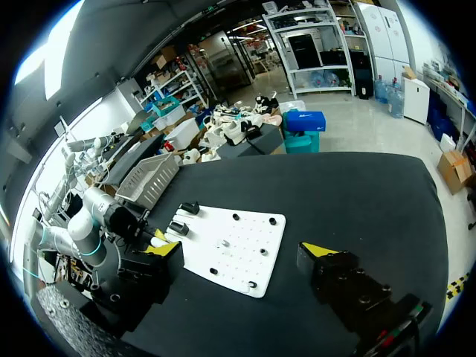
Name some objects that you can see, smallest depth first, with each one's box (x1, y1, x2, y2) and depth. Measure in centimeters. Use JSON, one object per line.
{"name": "white pegboard", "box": [165, 206, 286, 298], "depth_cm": 27.6}
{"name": "gray plastic basket", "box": [116, 153, 178, 210], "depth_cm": 50.9}
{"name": "blue box", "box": [286, 112, 326, 132], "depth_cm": 113.1}
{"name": "white plastic bin", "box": [165, 118, 199, 150], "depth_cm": 167.8}
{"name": "teal plastic bin", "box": [152, 96, 180, 117], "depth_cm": 210.8}
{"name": "white plastic bin", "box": [161, 105, 185, 126], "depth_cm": 235.4}

